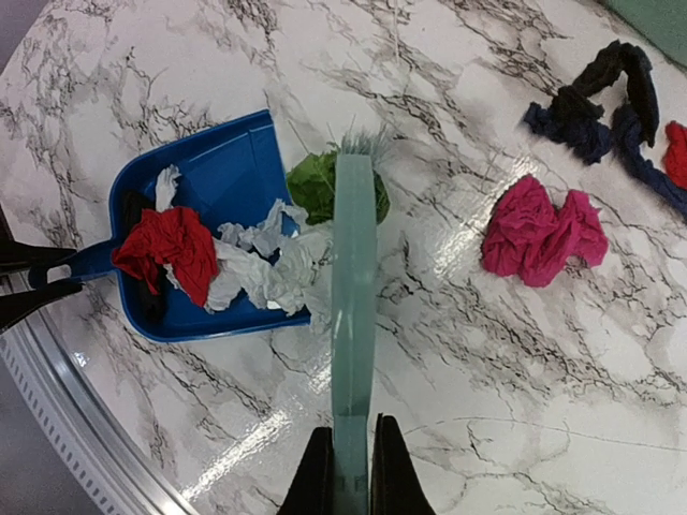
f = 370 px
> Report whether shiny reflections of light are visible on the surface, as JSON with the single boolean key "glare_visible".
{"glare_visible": true}
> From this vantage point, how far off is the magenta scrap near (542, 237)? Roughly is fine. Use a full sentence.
The scene depth at the magenta scrap near (542, 237) is 169 millimeters.
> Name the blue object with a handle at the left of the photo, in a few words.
a blue dustpan
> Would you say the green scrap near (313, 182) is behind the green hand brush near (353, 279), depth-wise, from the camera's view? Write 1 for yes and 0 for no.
1
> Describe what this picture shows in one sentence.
A gripper holds a pale green brush over a marble-patterned surface, next to a blue dustpan holding crumpled red, white and black scraps, with more colourful scraps lying around.
